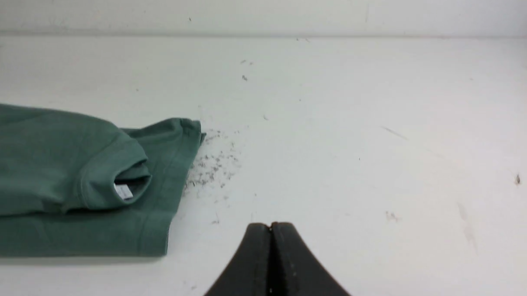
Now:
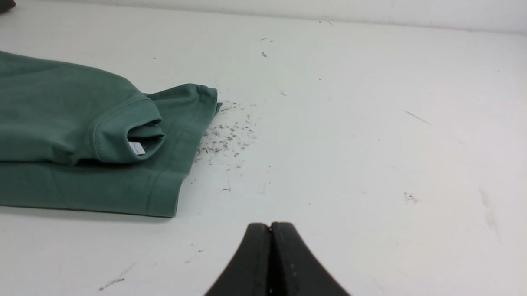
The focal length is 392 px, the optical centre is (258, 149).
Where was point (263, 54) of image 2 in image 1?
[244, 78]
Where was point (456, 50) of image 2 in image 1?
[429, 58]
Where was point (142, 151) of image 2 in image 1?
[130, 195]
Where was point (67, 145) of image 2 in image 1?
[56, 197]
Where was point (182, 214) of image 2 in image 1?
[173, 251]
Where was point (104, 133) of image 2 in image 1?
[91, 183]
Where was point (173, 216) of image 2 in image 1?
[164, 254]
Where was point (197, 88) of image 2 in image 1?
[180, 122]
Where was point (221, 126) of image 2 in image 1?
[206, 157]
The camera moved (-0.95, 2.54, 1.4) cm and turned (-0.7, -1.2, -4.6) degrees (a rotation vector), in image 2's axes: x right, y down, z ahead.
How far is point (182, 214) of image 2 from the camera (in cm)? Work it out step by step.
Same point in image 1: (173, 251)
Lens distortion: small
Corrected for the turn = (173, 251) rotated by (0.7, 1.2, 4.6) degrees = (174, 239)
Disparity in y = 239 - 214 = 25 px
Pixels from centre = 239 - 149 = 90 px
Depth = (focal length * move down - pixels from centre * move ahead) / disparity = (392 * 2.54 - 90 * 1.4) / 25 = (995.68 - 126) / 25 = 869.68 / 25 = 34.8 cm
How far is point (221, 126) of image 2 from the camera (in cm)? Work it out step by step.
Same point in image 1: (206, 157)
Lens distortion: small
Corrected for the turn = (206, 157) rotated by (0.7, 1.2, 4.6) degrees = (214, 148)
Disparity in y = 148 - 126 = 22 px
Pixels from centre = 148 - 149 = -1 px
Depth = (focal length * move down - pixels from centre * move ahead) / disparity = (392 * 2.54 - (-1) * 1.4) / 22 = (995.68 - (-1.4)) / 22 = 997.08 / 22 = 45.3 cm
